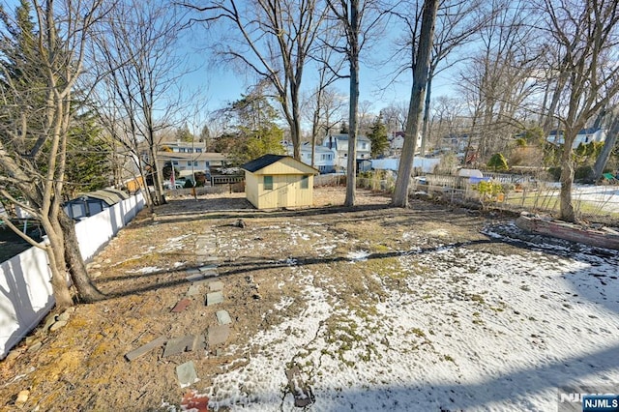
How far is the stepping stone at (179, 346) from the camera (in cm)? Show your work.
Opposite edges: (163, 351), (196, 341)
Actual size ≈ 37.2 cm
Apparent size = √((196 − 163)² + (351 − 341)²) = 34 px
Focal length ≈ 240 px
Distance from the camera = focal length × actual size / apparent size = 240 × 37.2 / 34 = 262.6 cm
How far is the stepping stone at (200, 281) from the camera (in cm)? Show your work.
Opposite edges: (190, 282), (214, 279)
Actual size ≈ 39.7 cm
Apparent size = √((214 − 190)² + (282 − 279)²) = 24 px
Distance from the camera = focal length × actual size / apparent size = 240 × 39.7 / 24 = 397.0 cm
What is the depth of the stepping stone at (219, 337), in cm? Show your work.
Opposite edges: (206, 335), (229, 335)
Actual size ≈ 27.1 cm
Apparent size = 229 − 206 = 23 px
Distance from the camera = focal length × actual size / apparent size = 240 × 27.1 / 23 = 282.8 cm
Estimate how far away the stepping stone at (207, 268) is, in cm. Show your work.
Opposite edges: (198, 268), (216, 267)
Actual size ≈ 33.8 cm
Apparent size = √((216 − 198)² + (268 − 267)²) = 18 px
Distance from the camera = focal length × actual size / apparent size = 240 × 33.8 / 18 = 450.7 cm
